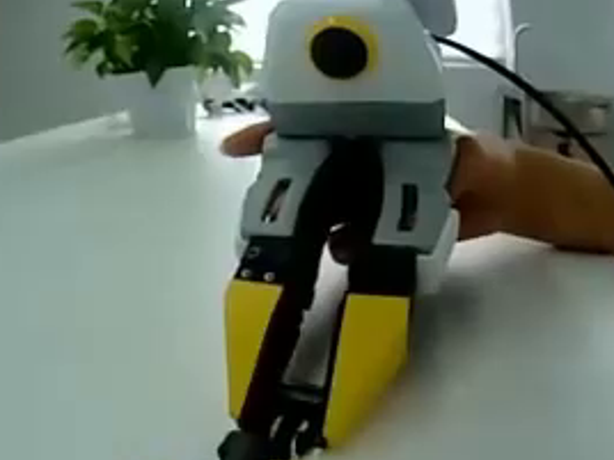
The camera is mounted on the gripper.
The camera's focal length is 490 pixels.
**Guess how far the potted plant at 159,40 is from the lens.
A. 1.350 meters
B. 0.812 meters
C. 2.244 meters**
B

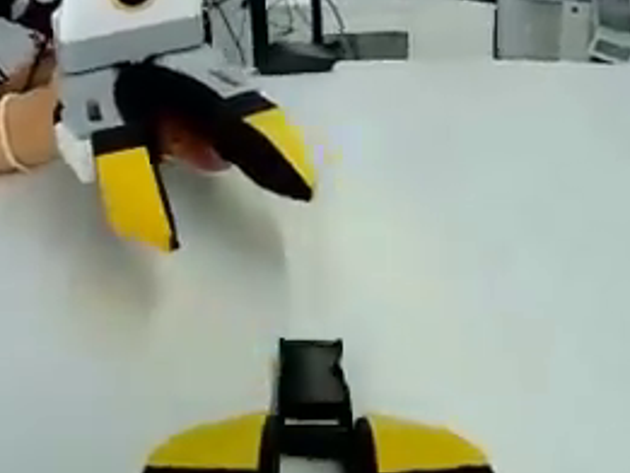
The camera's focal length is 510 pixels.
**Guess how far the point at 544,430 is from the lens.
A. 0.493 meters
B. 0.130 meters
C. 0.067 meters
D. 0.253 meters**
B

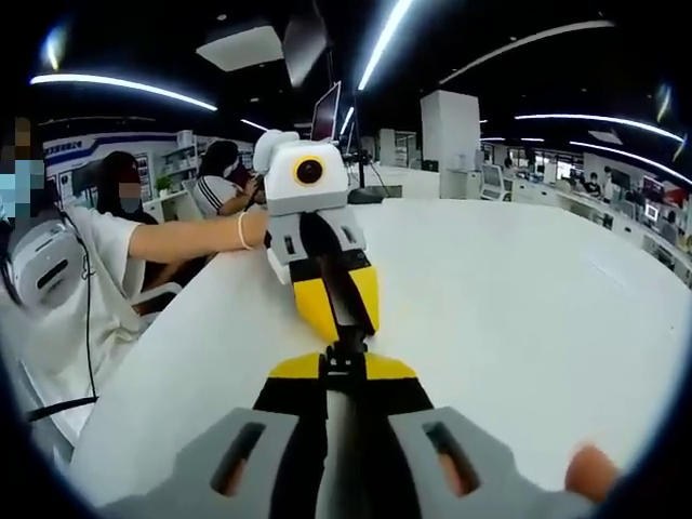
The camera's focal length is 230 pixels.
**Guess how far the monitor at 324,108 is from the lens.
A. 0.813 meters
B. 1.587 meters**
A

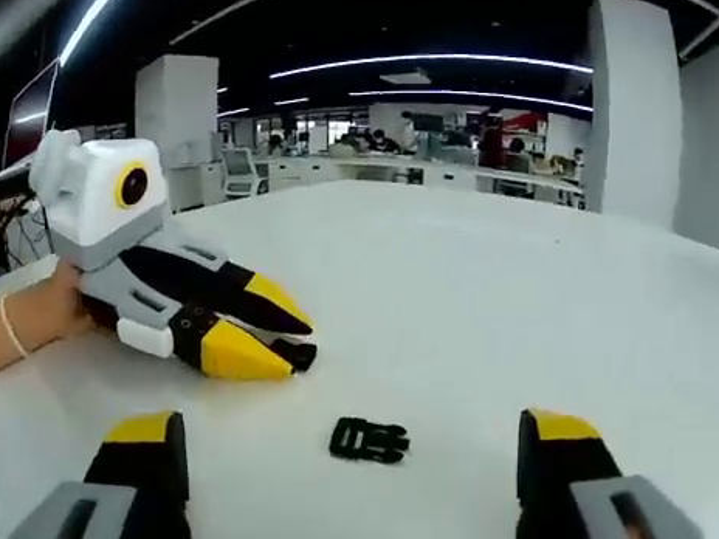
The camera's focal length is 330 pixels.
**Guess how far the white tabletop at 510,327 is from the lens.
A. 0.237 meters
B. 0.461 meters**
A

